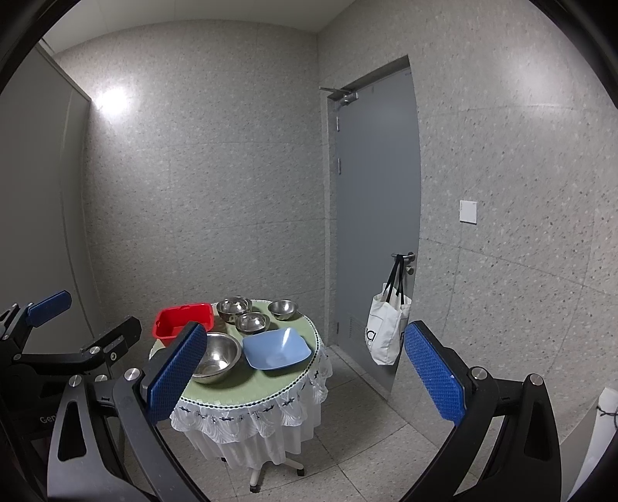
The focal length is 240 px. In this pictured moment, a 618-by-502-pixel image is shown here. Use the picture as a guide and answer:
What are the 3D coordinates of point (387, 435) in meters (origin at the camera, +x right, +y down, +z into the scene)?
(0.516, 1.125, 1.145)

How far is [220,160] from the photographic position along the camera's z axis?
57.81 inches

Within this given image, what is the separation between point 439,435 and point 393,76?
2.075 metres

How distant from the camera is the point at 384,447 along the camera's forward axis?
41.43 inches

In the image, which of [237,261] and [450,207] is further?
[237,261]

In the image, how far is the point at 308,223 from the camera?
72.65 inches

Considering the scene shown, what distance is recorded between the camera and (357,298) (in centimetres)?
171.9

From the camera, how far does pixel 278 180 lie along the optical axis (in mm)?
1672

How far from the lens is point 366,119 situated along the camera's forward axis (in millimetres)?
1311

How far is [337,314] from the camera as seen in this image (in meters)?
2.023

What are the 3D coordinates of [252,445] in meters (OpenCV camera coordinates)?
(-0.169, 0.598, 0.573)

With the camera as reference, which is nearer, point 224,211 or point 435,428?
point 435,428

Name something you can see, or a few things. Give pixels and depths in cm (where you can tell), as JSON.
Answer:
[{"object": "blue bowl", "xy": [276, 350], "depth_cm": 70.3}, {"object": "red tub", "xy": [180, 321]}, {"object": "table", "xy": [278, 390], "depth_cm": 56.4}, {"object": "floor", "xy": [367, 433], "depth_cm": 118.2}, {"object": "large steel bowl", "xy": [216, 357], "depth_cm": 68.6}]

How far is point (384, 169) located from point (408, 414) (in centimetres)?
151.2

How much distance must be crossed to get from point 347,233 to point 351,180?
383 millimetres

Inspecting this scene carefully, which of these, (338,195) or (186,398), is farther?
(338,195)

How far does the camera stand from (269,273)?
1.806 m

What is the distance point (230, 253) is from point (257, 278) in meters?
0.287
